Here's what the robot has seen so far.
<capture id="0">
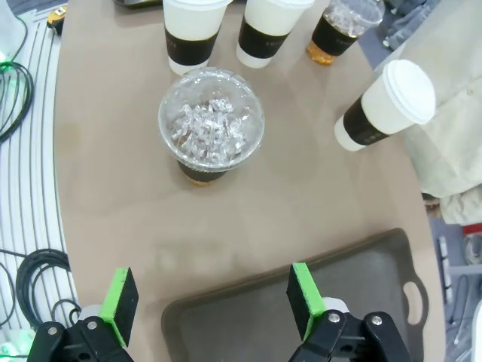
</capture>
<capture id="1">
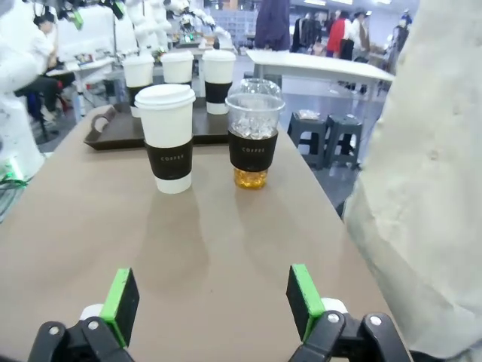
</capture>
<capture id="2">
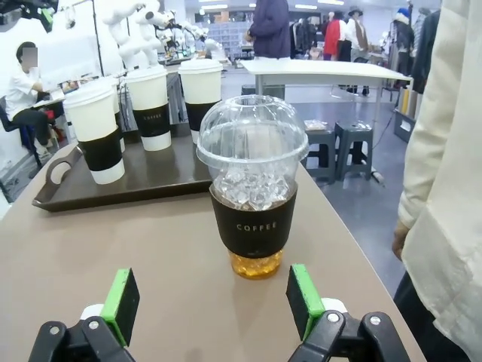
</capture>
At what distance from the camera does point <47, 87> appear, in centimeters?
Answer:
around 165.0 cm
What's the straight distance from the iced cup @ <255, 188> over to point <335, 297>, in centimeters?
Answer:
around 14.2 cm
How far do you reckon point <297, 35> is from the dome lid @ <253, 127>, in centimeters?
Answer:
around 669.8 cm
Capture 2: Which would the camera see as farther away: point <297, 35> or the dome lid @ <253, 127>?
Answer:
point <297, 35>
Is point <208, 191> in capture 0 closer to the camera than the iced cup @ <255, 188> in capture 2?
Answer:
no
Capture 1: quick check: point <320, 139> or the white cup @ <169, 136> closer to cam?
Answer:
the white cup @ <169, 136>
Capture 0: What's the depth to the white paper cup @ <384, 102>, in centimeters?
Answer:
around 29.6 cm
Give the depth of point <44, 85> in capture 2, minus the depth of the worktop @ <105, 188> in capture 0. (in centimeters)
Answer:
129.5 cm
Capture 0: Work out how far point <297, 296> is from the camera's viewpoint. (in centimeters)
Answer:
around 11.2 cm
